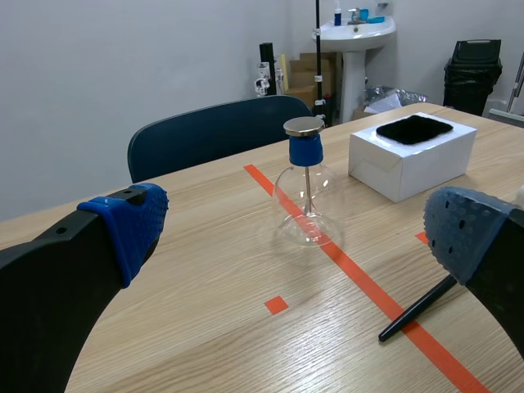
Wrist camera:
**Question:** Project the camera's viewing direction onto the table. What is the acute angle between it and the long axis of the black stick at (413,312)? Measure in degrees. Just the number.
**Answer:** 61

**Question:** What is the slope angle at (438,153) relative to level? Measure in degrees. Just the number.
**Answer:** 89

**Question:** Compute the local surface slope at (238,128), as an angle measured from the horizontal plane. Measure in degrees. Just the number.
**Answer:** 57

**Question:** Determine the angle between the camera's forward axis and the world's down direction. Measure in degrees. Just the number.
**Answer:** 58

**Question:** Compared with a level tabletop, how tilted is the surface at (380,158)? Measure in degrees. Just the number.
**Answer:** 90

